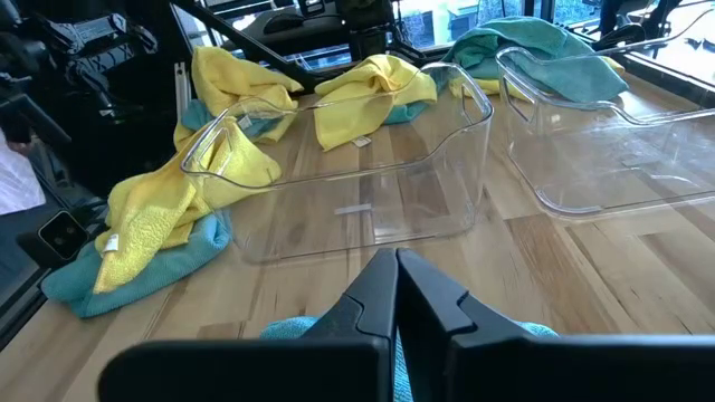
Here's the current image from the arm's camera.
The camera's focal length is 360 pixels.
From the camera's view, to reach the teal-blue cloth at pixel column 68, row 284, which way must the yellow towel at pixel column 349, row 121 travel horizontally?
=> Left
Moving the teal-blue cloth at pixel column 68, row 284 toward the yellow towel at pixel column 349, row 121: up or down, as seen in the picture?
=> Up
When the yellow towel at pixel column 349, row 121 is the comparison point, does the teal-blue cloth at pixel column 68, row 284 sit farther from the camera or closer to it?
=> Closer
